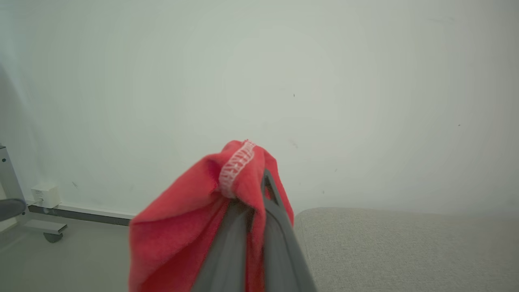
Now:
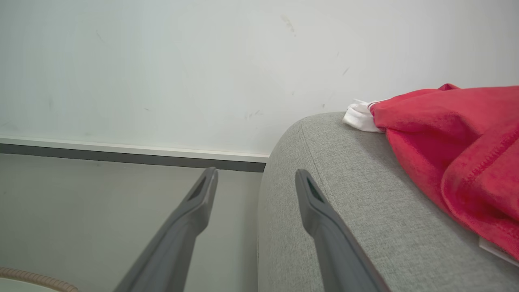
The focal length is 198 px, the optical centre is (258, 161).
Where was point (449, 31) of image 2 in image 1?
[408, 140]
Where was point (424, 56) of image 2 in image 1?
[394, 157]
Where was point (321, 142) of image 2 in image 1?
[309, 232]
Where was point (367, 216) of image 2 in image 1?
[324, 275]
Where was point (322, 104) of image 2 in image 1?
[324, 191]
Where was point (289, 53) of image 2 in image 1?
[296, 161]
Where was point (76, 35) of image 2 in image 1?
[162, 152]
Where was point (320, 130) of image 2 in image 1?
[310, 223]
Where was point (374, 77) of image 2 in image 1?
[359, 172]
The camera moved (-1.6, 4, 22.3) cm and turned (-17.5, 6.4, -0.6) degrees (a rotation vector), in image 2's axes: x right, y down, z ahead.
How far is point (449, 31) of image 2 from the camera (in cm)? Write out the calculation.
Same point in image 1: (408, 140)
Lens distortion: too large to triangulate
Depth ~ 42.9 cm
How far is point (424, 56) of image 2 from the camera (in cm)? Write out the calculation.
Same point in image 1: (394, 157)
Lens distortion: too large to triangulate
Depth ~ 46.5 cm
